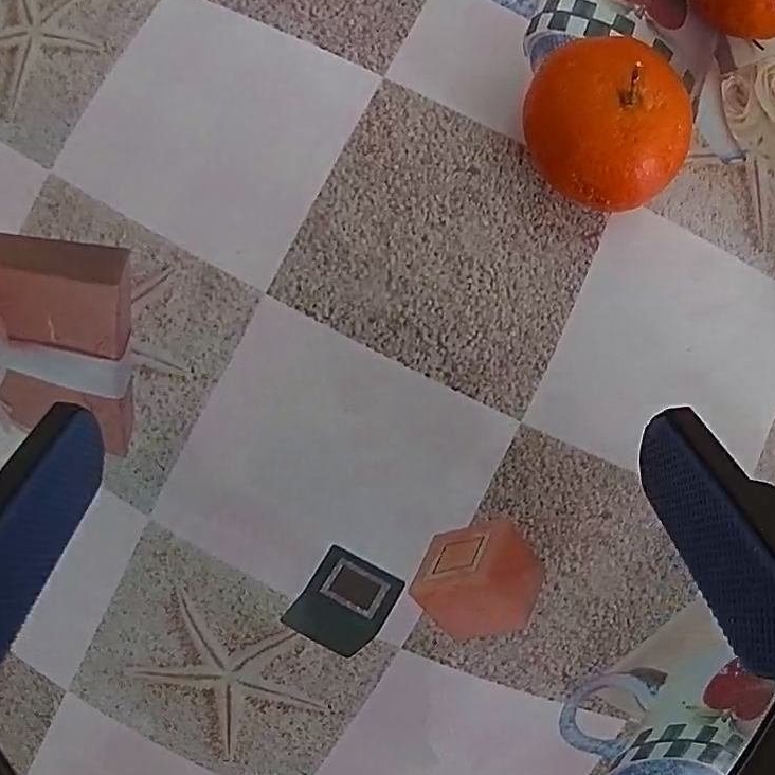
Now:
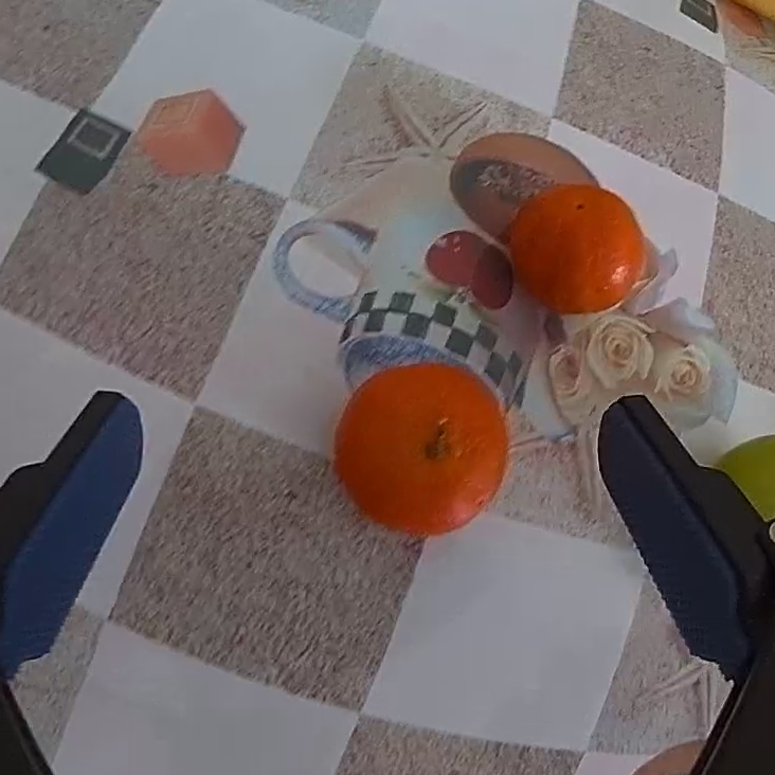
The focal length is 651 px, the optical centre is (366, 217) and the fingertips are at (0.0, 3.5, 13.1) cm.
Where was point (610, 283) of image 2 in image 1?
out of view
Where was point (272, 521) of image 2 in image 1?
[452, 194]
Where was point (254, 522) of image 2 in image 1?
[434, 194]
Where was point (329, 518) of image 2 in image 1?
[509, 197]
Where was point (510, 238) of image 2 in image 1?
out of view
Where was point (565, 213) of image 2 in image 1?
out of view
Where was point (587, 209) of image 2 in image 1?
out of view
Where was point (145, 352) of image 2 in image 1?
[335, 29]
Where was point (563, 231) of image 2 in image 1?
out of view
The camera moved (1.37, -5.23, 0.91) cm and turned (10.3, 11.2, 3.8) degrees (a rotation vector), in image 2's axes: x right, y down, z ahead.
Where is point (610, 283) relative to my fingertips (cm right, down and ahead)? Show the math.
Match in image 1: out of view, so can't triangulate
Depth ≈ 15.9 cm
Right of the camera ≈ 6.3 cm
Down from the camera ≈ 1.7 cm
Offset = (right, down, depth) − fingertips = (6.3, 1.7, 15.9) − (0.0, 3.5, 13.1) = (6.3, -1.8, 2.8) cm
Between the fingers? no
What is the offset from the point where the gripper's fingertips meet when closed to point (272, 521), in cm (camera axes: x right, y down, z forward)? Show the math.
Match in image 1: (452, 194)
Lens distortion: too large to triangulate
Depth ≈ 14.7 cm
Right of the camera ≈ -2.3 cm
Down from the camera ≈ 7.5 cm
Offset = (right, down, depth) − fingertips = (-2.3, 7.5, 14.7) − (0.0, 3.5, 13.1) = (-2.3, 4.0, 1.6) cm
Between the fingers? no
